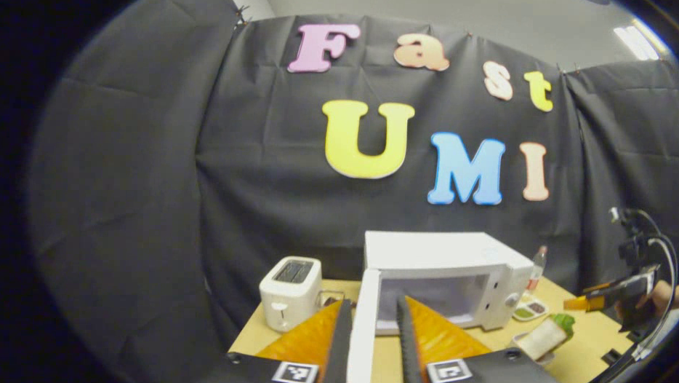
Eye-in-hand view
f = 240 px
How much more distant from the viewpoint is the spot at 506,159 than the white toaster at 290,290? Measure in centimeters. 33.5
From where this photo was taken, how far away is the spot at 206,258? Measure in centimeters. 83.8
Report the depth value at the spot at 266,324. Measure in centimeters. 54.1
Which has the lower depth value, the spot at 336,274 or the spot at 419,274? spot at 419,274
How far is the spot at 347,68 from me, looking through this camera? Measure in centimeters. 83.5
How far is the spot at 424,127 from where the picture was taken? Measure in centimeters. 85.0
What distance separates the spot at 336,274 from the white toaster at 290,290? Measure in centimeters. 38.9
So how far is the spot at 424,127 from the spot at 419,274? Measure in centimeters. 65.3
